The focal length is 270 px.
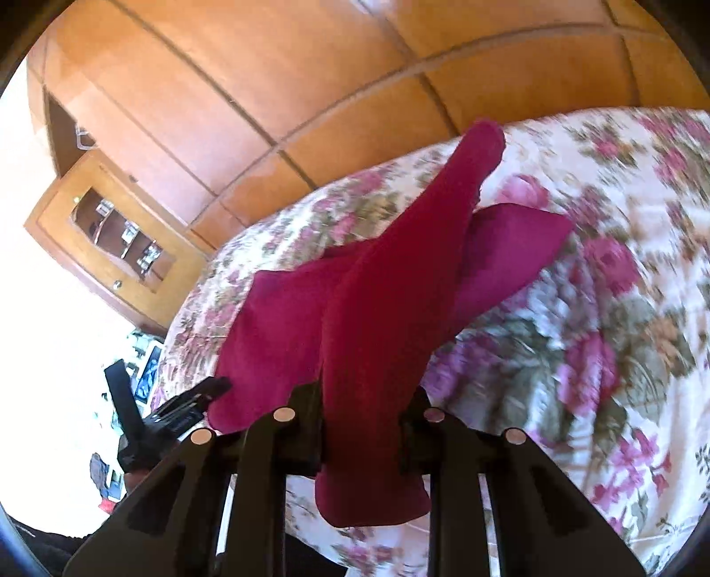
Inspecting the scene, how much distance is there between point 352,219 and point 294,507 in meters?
0.383

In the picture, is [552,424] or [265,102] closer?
[552,424]

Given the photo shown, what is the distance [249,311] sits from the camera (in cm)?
38.4

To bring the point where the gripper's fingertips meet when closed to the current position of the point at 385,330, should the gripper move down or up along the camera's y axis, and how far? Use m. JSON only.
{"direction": "up", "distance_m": 0.025}

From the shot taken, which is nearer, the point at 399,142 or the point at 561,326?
the point at 561,326

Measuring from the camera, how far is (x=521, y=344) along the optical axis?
0.165 meters

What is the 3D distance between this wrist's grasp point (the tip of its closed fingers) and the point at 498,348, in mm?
113

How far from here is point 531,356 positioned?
156 mm

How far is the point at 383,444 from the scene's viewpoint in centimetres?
7.9

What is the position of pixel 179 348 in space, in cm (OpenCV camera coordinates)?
(-46.2, 13.3, 60.5)

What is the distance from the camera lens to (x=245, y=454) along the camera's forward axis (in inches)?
2.37

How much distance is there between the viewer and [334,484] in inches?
3.06

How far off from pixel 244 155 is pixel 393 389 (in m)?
0.745

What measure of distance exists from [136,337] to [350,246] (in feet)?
6.775

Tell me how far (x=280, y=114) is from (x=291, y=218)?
9.67 inches

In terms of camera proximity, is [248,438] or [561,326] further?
[561,326]

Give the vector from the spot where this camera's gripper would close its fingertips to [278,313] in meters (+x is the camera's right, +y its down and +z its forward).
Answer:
(-0.096, -0.016, 0.204)

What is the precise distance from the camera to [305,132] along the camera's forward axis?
522 millimetres

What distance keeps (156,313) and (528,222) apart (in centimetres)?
255.2

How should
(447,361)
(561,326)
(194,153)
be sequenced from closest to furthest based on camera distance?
(561,326) → (447,361) → (194,153)

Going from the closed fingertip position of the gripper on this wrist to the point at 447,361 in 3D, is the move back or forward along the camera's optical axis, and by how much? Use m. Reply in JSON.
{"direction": "forward", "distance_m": 0.068}

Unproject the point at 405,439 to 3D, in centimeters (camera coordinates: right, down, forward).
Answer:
(1.5, 4.3, 7.3)

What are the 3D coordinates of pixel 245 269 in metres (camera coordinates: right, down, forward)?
(-0.248, -0.064, 0.582)

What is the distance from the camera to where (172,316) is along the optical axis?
203.1cm

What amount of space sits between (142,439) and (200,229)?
1.091 m

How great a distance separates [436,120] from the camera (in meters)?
0.409

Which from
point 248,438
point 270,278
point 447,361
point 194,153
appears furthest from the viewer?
point 194,153
